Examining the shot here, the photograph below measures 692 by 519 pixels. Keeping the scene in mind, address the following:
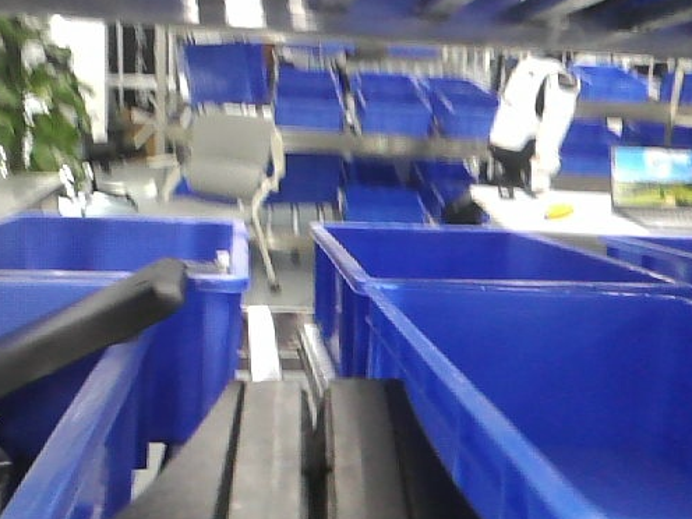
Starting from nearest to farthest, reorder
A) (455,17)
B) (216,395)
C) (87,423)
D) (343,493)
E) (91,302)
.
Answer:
1. (343,493)
2. (87,423)
3. (91,302)
4. (216,395)
5. (455,17)

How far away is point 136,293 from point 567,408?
0.47 meters

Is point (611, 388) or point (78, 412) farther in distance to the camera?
point (611, 388)

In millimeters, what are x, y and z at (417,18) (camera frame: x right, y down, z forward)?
(102, -343, 979)

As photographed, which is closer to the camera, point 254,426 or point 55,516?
point 254,426

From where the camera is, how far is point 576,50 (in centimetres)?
104.9

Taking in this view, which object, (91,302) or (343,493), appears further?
(91,302)

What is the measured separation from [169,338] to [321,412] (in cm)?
54.7

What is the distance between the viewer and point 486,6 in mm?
1024

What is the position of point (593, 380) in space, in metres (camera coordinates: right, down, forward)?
(0.248, 0.121, 0.725)

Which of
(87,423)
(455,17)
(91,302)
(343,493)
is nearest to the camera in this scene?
(343,493)

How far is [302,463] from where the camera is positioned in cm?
9.7

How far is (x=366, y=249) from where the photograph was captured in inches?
40.64

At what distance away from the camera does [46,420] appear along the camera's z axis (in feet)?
1.94

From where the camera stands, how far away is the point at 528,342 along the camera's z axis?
2.300ft

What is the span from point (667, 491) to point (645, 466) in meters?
0.04

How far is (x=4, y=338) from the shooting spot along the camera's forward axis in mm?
513

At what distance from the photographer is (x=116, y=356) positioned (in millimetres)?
471

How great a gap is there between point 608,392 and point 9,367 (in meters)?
0.56

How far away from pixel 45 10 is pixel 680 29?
922mm

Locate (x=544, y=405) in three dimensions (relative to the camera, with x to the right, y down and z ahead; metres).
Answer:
(0.201, 0.148, 0.728)

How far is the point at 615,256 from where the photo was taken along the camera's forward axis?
1.09 m
